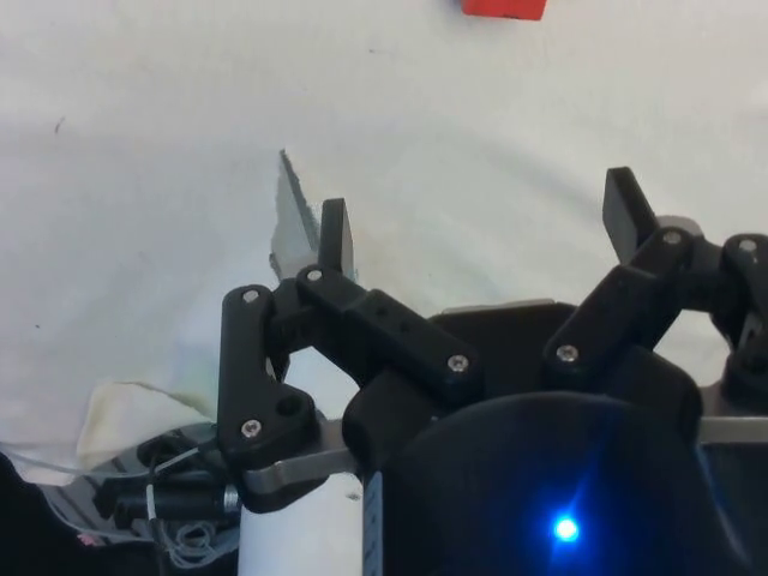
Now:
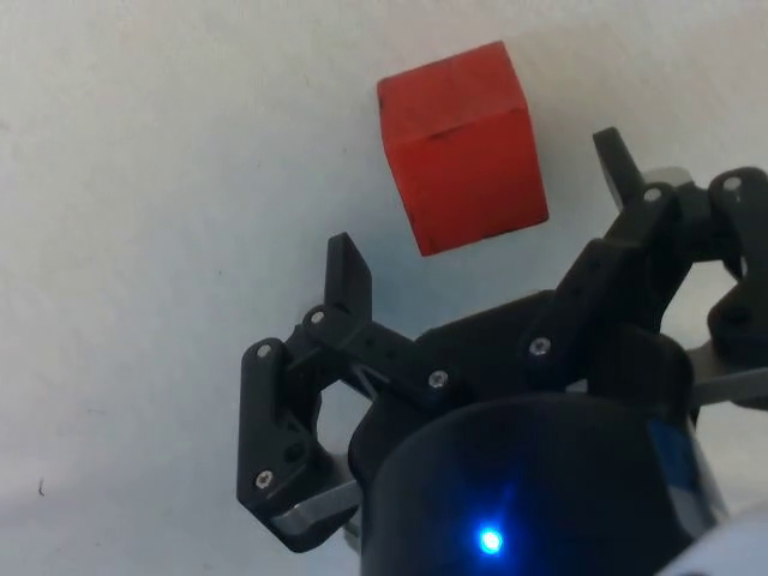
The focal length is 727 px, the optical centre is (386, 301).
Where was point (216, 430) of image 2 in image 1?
[225, 125]
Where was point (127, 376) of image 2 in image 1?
[189, 48]
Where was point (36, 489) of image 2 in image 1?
[53, 124]
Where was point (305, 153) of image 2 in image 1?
out of view
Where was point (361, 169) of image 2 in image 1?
out of view
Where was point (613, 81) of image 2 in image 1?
out of view
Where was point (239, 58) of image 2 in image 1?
out of view
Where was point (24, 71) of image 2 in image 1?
out of view
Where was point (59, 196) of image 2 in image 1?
out of view
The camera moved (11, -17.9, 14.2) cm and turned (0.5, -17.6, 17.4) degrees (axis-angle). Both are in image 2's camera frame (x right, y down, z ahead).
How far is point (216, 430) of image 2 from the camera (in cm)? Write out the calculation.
Same point in image 1: (225, 125)
Lens distortion: small
With the camera's turn undone = (225, 125) rotated by (-0.5, 17.6, -17.4) degrees = (405, 158)
Shift in y = 158 − 430 = -272 px
Pixels from centre = 158 − 301 = -143 px
Depth = (focal length × move down − pixels from centre × move ahead) / shift = (727 × (-17.9) − (-143) × 14.2) / (-272) = (-13013.3 − (-2030.6)) / (-272) = -10982.7 / (-272) = 40.4 cm
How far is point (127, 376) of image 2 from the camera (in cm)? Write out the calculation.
Same point in image 1: (189, 48)
Lens distortion: small
With the camera's turn undone = (189, 48) rotated by (-0.5, 17.6, -17.4) degrees = (352, 101)
Shift in y = 101 − 376 = -275 px
Pixels from centre = 101 − 301 = -200 px
Depth = (focal length × move down − pixels from centre × move ahead) / shift = (727 × (-17.9) − (-200) × 14.2) / (-275) = (-13013.3 − (-2840)) / (-275) = -10173.3 / (-275) = 37.0 cm
